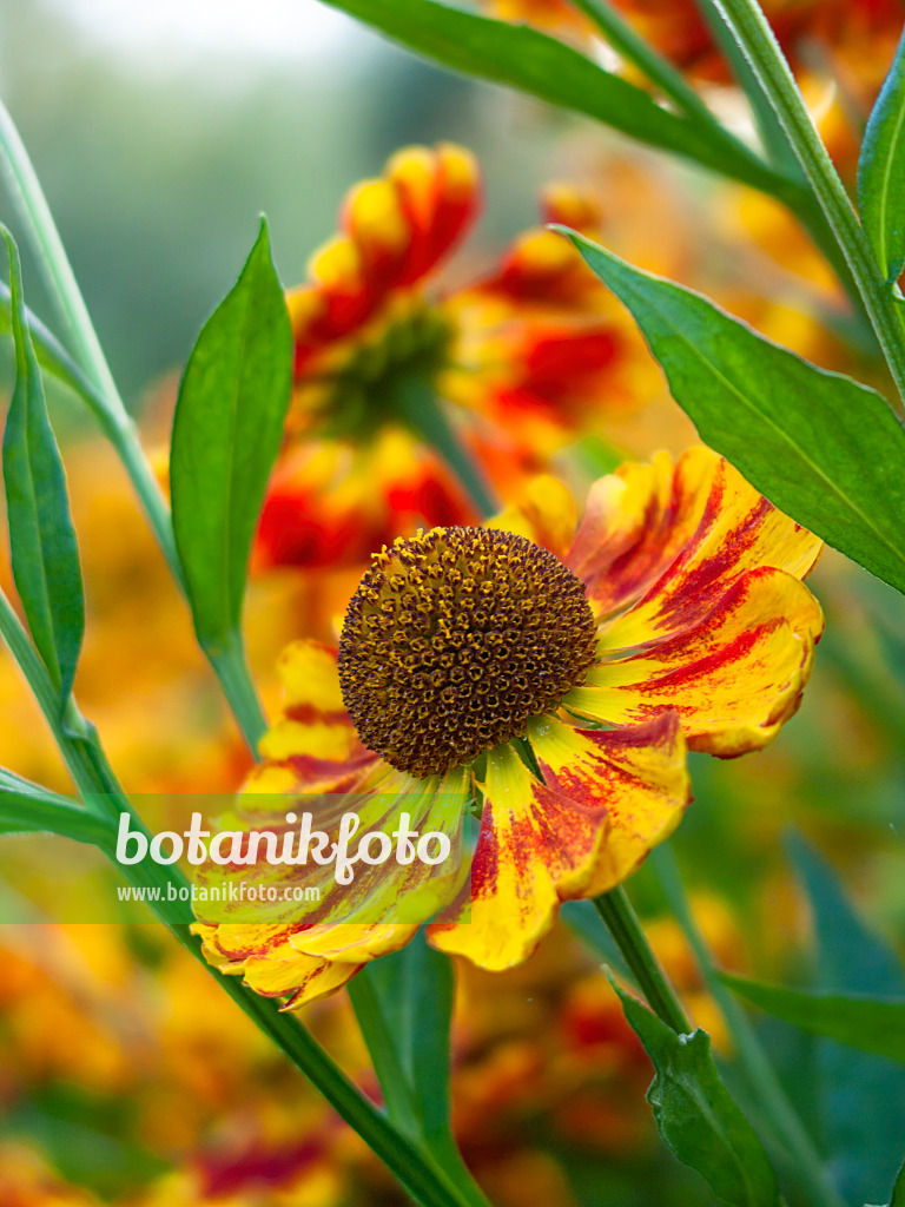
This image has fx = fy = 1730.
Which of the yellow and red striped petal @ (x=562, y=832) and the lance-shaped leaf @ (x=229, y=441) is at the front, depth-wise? The yellow and red striped petal.
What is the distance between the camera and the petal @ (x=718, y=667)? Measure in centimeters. 11.7cm.
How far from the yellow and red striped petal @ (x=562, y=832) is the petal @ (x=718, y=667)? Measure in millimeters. 16mm.
